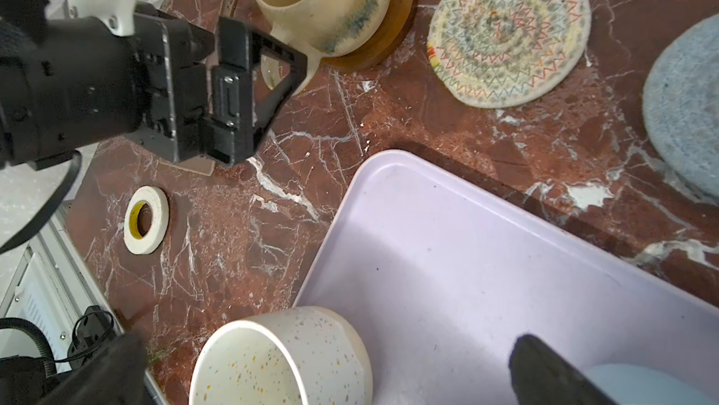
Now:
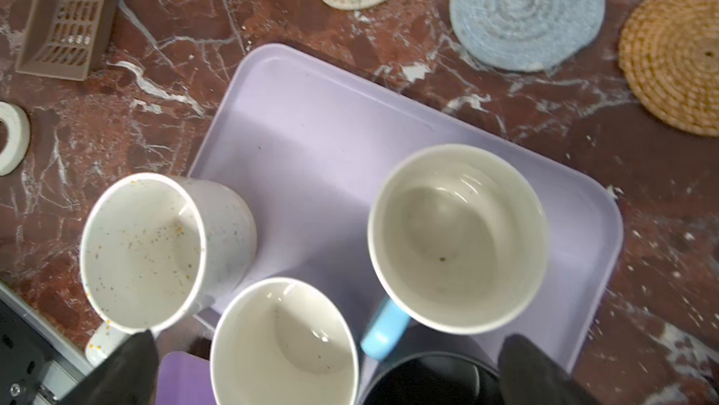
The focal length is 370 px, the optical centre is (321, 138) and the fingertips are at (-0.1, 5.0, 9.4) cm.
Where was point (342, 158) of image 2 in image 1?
[481, 301]
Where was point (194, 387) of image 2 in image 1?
out of view
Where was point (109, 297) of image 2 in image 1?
out of view
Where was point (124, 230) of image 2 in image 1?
[233, 363]
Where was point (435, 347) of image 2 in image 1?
out of view
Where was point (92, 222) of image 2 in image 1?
[203, 361]
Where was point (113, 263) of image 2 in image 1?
[220, 404]
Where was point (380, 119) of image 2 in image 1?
[536, 258]
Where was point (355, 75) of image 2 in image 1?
[496, 196]
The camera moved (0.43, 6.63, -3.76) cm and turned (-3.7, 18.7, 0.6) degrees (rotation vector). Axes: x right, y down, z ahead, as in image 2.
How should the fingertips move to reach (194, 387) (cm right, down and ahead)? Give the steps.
Same point in image 1: out of view, so can't triangulate
Depth ≈ 29.1 cm
Right of the camera ≈ -10.0 cm
Down from the camera ≈ 18.3 cm
From the fingertips = (right, down, depth) − fingertips = (-10.0, 18.3, 29.1) − (-0.1, 5.0, 9.4) = (-9.9, 13.3, 19.7) cm
Between the fingers? no
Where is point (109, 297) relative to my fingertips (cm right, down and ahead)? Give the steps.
Same point in image 1: out of view, so can't triangulate
Depth ≈ 23.8 cm
Right of the camera ≈ -13.6 cm
Down from the camera ≈ 9.5 cm
From the fingertips = (right, down, depth) − fingertips = (-13.6, 9.5, 23.8) − (-0.1, 5.0, 9.4) = (-13.5, 4.5, 14.4) cm
Between the fingers? no
